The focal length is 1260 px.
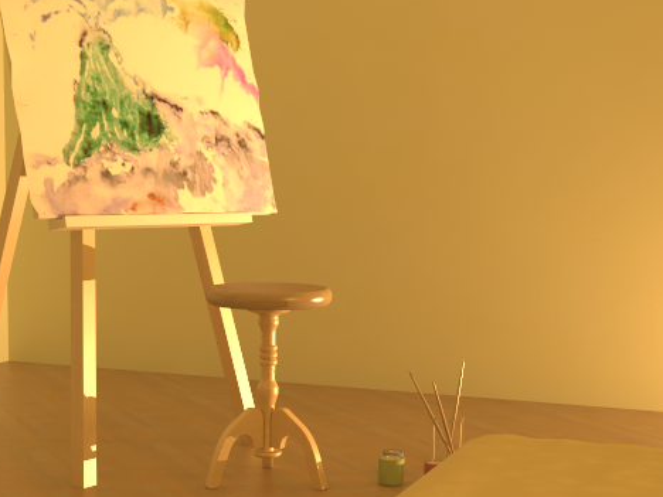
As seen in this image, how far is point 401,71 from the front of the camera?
5054 mm

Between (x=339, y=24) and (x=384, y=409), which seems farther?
(x=339, y=24)

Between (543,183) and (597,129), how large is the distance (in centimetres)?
28

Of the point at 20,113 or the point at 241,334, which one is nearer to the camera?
the point at 20,113

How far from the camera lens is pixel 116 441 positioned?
4.01 m

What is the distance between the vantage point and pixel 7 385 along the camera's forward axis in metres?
5.05

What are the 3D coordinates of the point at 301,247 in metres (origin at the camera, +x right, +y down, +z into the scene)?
(-0.13, 0.00, 5.23)

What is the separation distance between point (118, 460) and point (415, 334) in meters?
1.70

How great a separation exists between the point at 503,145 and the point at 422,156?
322 mm

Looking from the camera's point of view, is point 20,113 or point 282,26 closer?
point 20,113

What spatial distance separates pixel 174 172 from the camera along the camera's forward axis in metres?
3.78

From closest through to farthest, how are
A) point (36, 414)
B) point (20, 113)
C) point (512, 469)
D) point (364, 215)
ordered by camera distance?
1. point (512, 469)
2. point (20, 113)
3. point (36, 414)
4. point (364, 215)

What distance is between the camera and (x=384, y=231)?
510cm

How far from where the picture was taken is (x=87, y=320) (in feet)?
11.4

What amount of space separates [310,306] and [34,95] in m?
0.93

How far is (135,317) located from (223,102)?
5.74 ft

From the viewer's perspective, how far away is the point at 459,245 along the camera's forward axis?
5.00 metres

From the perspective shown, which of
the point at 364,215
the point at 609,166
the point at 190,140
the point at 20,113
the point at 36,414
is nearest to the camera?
the point at 20,113

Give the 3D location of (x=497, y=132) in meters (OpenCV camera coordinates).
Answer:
(0.64, -0.44, 4.93)

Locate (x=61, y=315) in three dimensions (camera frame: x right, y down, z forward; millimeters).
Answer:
(-1225, 301, 5650)

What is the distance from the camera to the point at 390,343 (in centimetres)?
512

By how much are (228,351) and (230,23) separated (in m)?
1.07

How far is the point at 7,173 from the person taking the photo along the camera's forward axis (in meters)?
5.71
